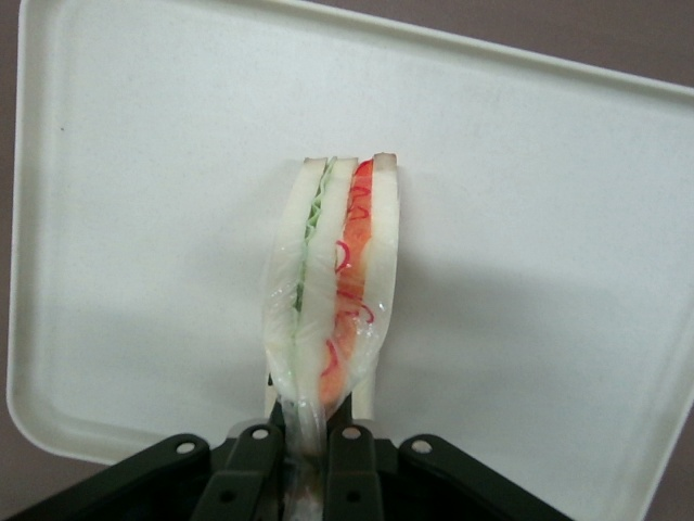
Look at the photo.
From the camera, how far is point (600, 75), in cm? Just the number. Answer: 20.6
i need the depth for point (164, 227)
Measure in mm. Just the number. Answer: 229
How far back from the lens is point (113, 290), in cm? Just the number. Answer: 23.7
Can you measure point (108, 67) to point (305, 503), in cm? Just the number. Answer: 22.1
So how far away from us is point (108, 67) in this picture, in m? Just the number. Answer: 0.212
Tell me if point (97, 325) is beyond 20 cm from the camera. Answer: yes
